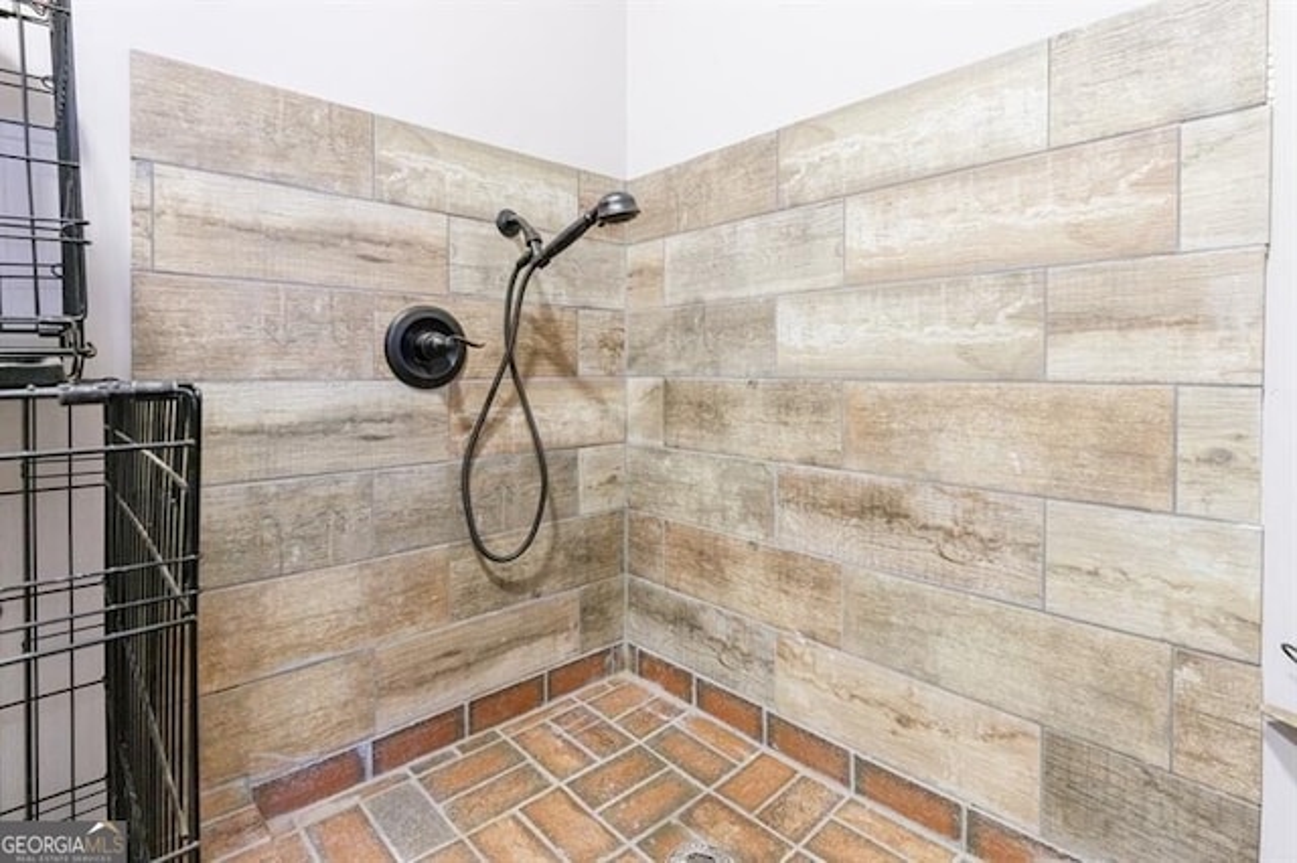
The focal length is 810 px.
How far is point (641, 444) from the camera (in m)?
2.074
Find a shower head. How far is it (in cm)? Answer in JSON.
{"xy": [586, 221], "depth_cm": 169.9}
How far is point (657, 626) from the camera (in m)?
2.053
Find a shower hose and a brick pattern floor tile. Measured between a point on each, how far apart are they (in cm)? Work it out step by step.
Shower hose: at (525, 404), depth: about 187.1 cm
Brick pattern floor tile: at (495, 797), depth: about 162.6 cm
Difference in the image plane: about 80.1 cm
Depth difference = 187.1 - 162.6 = 24.5 cm
Distance = sqrt(difference in the image plane^2 + depth difference^2) = sqrt(80.1^2 + 24.5^2) = 83.8 cm
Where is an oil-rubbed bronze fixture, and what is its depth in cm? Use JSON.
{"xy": [426, 347], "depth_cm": 169.1}
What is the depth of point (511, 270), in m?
1.856
